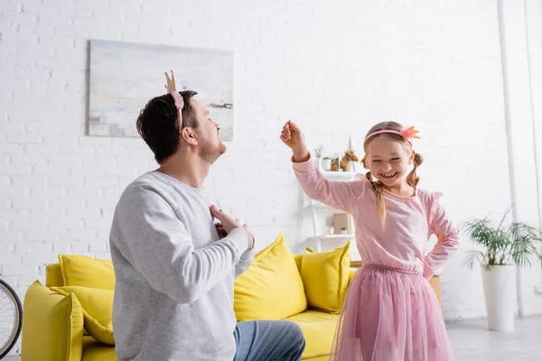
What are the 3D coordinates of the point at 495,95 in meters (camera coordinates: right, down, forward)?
(2.32, -0.88, 5.43)

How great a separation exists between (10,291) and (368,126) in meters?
3.25

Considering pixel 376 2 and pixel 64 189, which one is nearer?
pixel 64 189

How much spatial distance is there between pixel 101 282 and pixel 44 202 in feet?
5.71

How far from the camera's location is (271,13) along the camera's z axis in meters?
4.72

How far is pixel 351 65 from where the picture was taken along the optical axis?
4.93 meters

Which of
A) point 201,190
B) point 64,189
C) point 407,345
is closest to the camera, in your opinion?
point 201,190

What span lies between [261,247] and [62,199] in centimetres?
163

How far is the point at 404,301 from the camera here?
1844 mm

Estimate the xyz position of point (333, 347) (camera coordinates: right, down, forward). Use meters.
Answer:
(0.24, 0.64, 2.02)

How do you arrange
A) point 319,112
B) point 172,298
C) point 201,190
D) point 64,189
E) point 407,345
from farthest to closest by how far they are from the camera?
point 319,112
point 64,189
point 407,345
point 201,190
point 172,298

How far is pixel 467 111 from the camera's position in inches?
209

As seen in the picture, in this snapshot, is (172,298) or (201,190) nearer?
(172,298)

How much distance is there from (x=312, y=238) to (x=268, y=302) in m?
1.88

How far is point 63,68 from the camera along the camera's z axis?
4.12 m

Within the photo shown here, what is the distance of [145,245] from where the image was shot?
1.25m

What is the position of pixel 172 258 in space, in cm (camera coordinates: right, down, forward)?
(-23, 18, 122)

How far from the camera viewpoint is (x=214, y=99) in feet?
14.6

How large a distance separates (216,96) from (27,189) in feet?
5.44

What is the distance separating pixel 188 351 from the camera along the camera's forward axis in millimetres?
1310

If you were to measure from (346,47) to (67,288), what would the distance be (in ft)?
11.7

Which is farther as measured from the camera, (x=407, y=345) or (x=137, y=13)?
(x=137, y=13)

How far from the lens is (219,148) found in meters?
1.65
